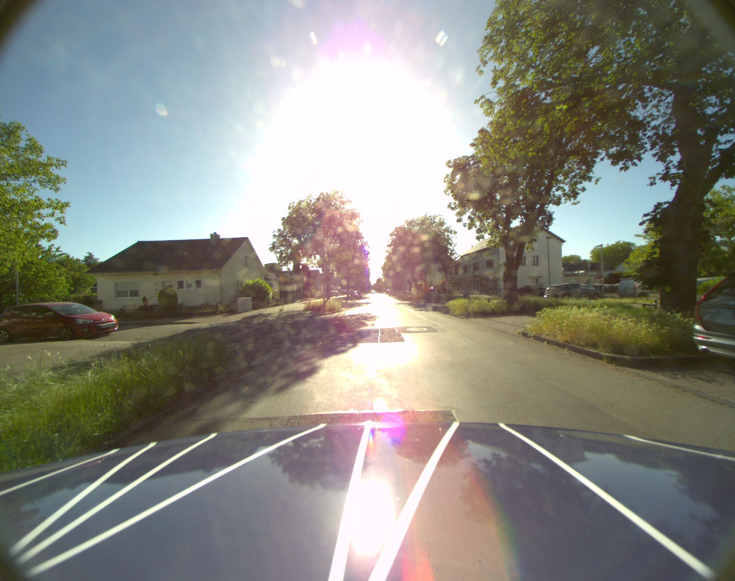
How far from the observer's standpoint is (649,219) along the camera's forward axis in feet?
20.2

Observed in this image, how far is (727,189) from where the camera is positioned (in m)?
29.9

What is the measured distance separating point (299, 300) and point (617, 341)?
31951 millimetres

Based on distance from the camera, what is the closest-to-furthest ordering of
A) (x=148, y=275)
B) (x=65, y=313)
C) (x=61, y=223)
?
(x=61, y=223) → (x=65, y=313) → (x=148, y=275)

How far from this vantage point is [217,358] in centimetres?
568

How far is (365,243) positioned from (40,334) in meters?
19.7

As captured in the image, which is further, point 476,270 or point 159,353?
point 476,270

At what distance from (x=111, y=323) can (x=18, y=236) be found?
4.20 meters

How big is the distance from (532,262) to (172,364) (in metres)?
41.9

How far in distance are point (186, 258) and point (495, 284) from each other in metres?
38.6

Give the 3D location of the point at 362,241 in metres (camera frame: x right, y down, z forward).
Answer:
(-0.56, -4.68, 23.41)

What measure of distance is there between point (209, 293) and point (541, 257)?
4091cm

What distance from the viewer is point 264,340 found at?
9.33 m

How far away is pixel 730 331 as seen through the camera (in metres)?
3.69

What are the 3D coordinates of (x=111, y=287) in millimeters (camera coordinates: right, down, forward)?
(-21818, -479, 21888)

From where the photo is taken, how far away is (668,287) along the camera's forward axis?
6.21m

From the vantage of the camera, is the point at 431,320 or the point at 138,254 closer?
the point at 431,320

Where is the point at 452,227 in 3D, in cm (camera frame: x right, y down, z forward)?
(1052, -828, 3269)

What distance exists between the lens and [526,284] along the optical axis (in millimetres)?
36423

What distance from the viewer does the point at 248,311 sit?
20141mm

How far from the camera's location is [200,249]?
949 inches

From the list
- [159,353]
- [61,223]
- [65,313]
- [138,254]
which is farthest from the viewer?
[138,254]

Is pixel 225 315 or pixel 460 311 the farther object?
pixel 225 315
